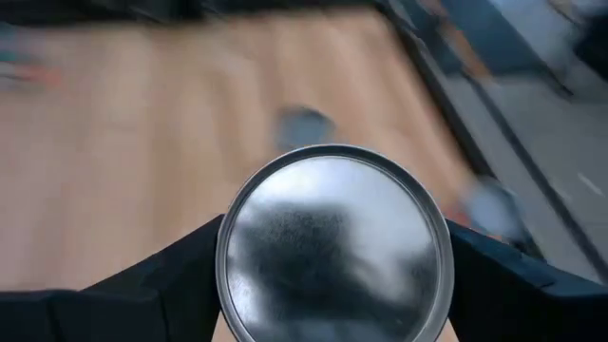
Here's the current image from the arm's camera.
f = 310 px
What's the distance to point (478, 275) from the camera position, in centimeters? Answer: ~7.6 centimeters
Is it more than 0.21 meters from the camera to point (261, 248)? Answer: no
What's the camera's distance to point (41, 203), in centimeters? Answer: ~35.3 centimeters
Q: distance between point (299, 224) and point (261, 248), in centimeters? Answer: ~1.3 centimeters
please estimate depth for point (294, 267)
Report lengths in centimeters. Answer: ~8.5 centimeters
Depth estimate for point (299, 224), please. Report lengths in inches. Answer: ~3.5 inches
